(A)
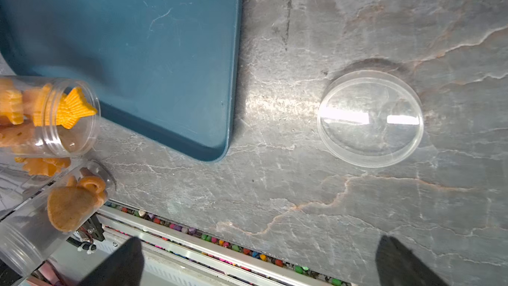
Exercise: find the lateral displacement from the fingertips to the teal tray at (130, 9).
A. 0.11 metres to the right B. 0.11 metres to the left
B.
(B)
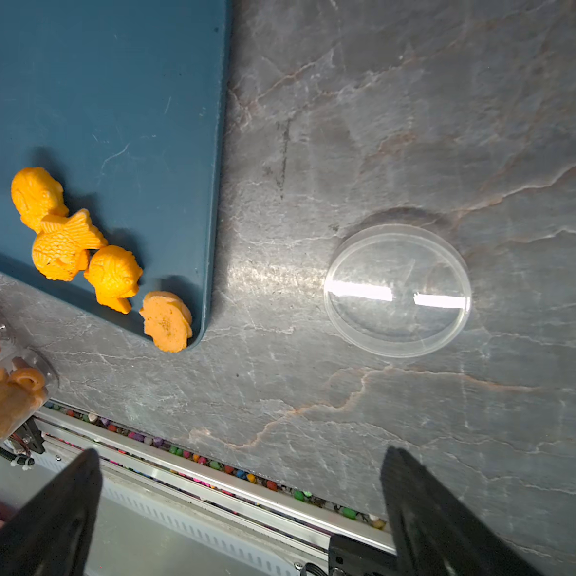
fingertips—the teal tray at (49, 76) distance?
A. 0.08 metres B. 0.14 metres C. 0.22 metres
C.
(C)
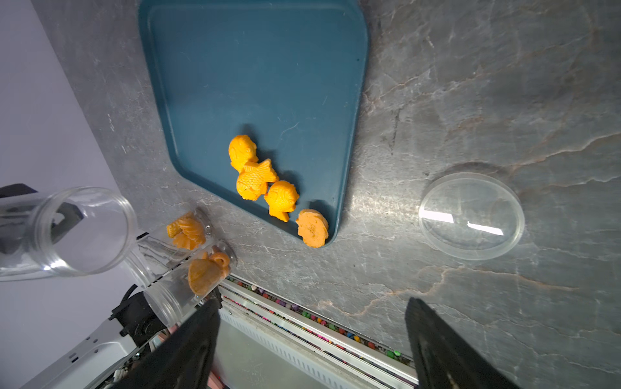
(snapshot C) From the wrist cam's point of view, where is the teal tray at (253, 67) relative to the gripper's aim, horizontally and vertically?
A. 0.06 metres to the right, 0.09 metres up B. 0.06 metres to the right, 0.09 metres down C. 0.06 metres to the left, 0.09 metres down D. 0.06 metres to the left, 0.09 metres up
D.
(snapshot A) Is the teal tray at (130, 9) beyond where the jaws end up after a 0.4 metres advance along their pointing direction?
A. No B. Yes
A.
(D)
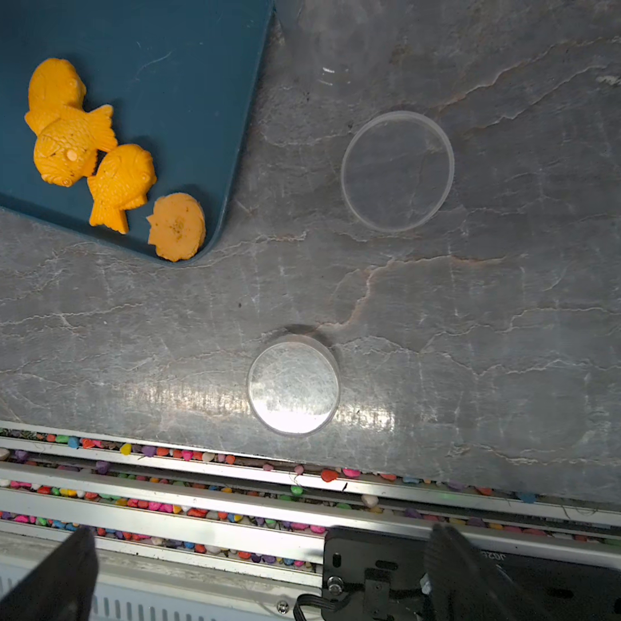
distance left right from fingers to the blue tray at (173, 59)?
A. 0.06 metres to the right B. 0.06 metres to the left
B.
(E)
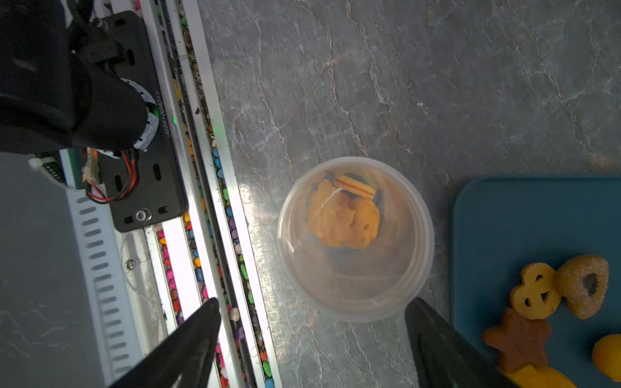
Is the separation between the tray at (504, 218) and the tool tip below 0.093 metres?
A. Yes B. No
B.
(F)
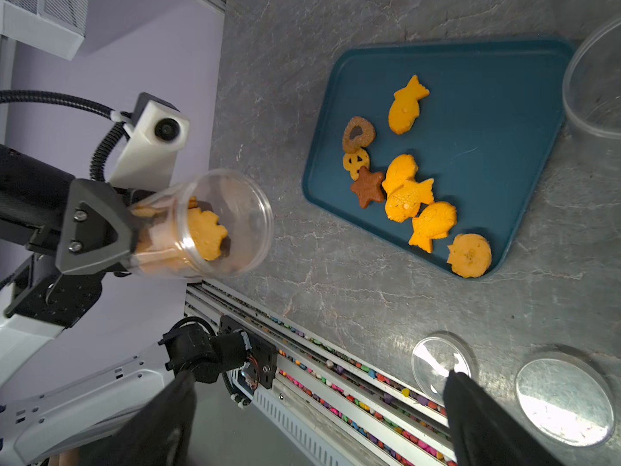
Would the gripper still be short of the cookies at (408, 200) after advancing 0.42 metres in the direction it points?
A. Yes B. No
B.
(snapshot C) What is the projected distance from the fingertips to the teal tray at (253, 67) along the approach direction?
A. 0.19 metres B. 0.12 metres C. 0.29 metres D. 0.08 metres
A.
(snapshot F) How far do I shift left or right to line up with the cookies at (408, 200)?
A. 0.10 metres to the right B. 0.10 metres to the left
A.
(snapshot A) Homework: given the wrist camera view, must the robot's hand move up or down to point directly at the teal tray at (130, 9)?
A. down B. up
B.
